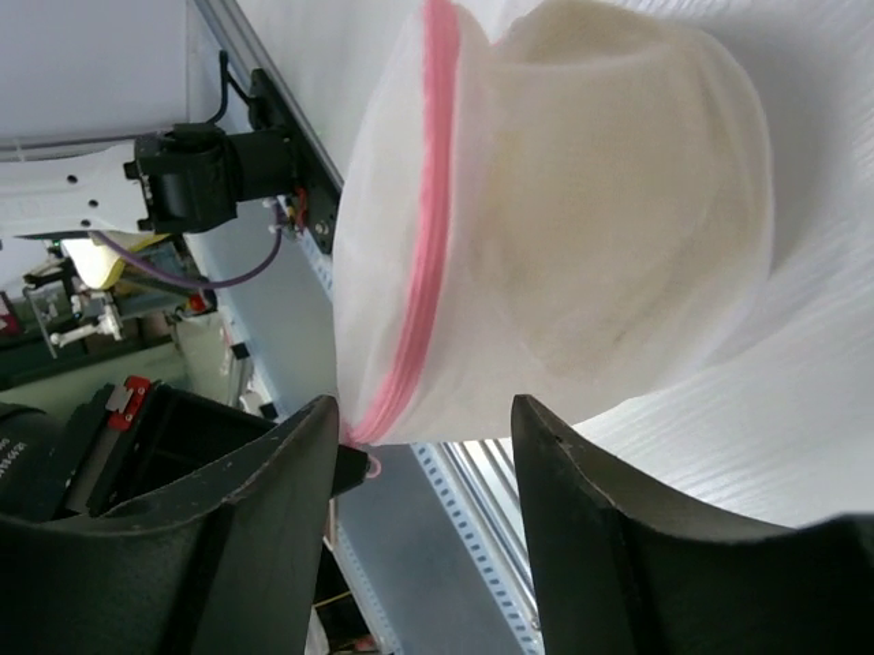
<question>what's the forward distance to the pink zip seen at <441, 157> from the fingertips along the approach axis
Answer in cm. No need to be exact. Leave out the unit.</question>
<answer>4</answer>
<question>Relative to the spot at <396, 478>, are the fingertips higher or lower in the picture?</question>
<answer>higher</answer>
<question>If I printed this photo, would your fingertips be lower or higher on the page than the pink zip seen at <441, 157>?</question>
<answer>lower</answer>
